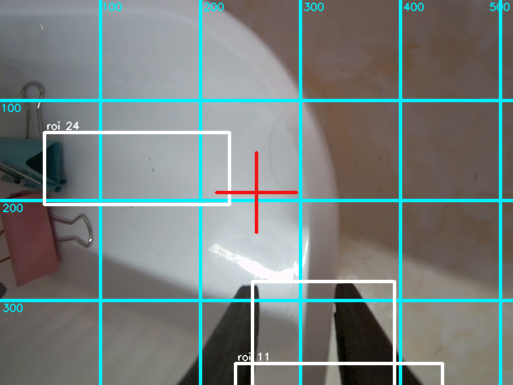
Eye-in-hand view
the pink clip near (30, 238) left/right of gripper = Left.
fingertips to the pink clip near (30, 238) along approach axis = 6.6 cm.
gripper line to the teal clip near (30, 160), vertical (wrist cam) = Up 1.5 cm.
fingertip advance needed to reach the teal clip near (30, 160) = 7.8 cm.
